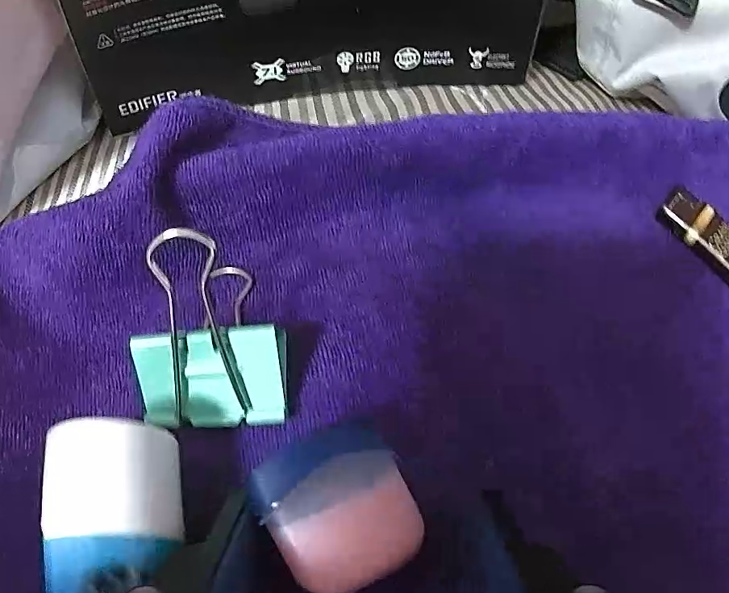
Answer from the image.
Quick check: how far is the spot at x=290, y=206 from the spot at x=376, y=273 in m? Answer: The straight-line distance between the spot at x=290, y=206 and the spot at x=376, y=273 is 0.035 meters.
Give the 3D distance separating the spot at x=255, y=28 and the blue lid at x=322, y=460. Report lengths in m. Answer: distance from the spot at x=255, y=28 to the blue lid at x=322, y=460 is roughly 0.178 meters
Point to a purple towel. Answer: x=455, y=236
Camera-to-spot at x=149, y=213 range in m? Answer: Relative to the camera, the spot at x=149, y=213 sits at a depth of 0.137 meters.
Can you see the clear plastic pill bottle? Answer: nope
